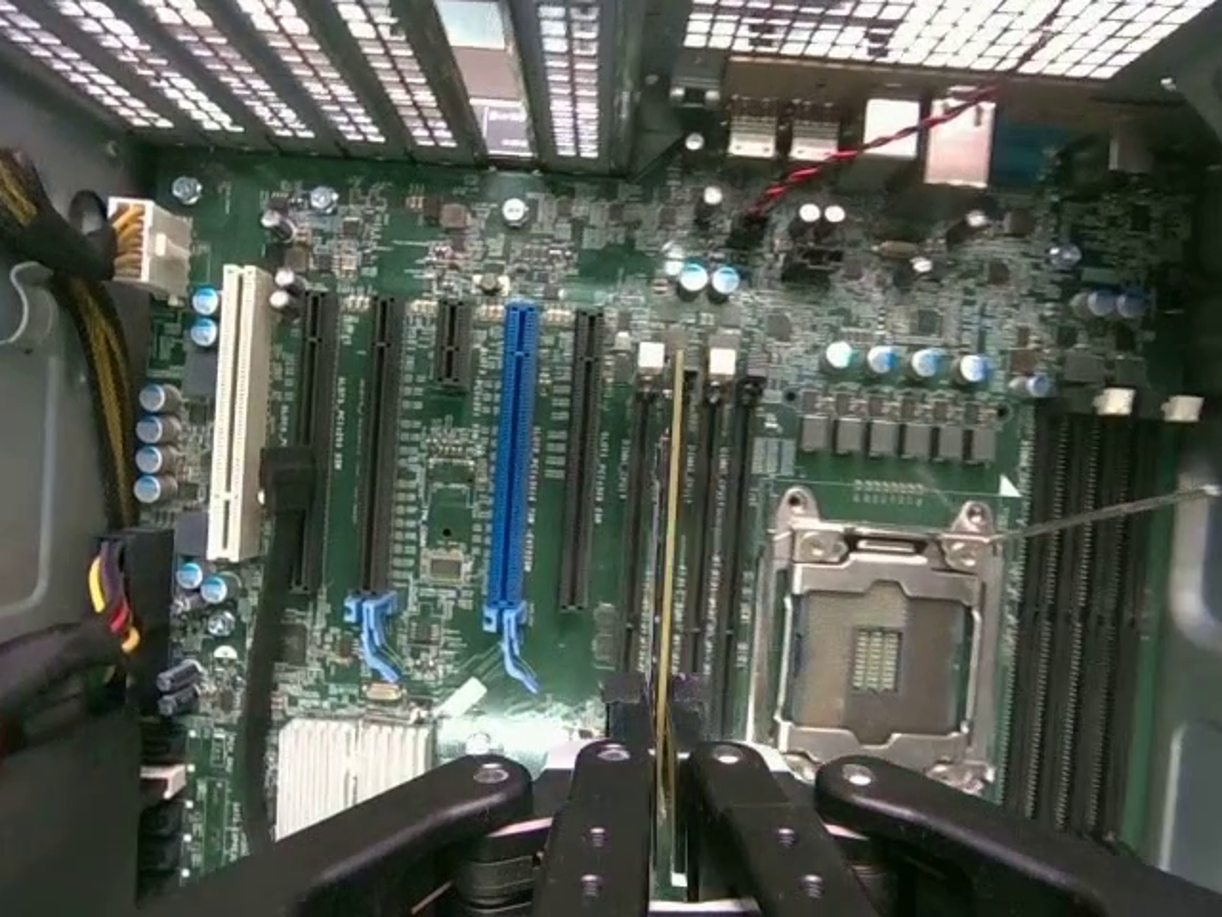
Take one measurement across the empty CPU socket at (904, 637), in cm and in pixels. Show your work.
Physical size ≈ 7.8 cm
Endpoints: (754, 626), (998, 645)
Apparent size = sqrt((998 - 754)^2 + (645 - 626)^2) = 245 px
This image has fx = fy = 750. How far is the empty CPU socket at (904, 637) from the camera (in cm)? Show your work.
Depth = focal length * physical size / apparent size = 750 * 7.8 / 245 = 23.9 cm
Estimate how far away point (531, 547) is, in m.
0.234
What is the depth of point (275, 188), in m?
0.231
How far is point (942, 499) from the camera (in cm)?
23.5
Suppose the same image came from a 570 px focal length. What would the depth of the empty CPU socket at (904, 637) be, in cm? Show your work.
Depth = focal length * physical size / apparent size = 570 * 7.8 / 245 = 18.1 cm
